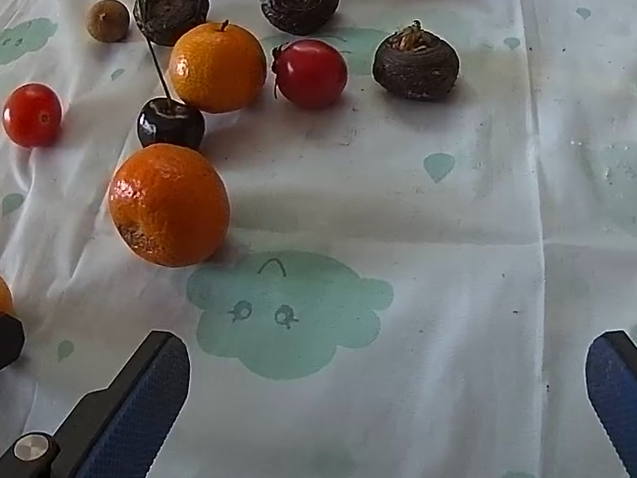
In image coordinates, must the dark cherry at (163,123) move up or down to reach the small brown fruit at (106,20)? up
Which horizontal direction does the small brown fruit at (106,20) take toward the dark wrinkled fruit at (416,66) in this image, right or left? right
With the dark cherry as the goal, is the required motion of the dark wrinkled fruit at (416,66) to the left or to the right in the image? left
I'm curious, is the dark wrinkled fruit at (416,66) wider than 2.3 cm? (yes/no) yes
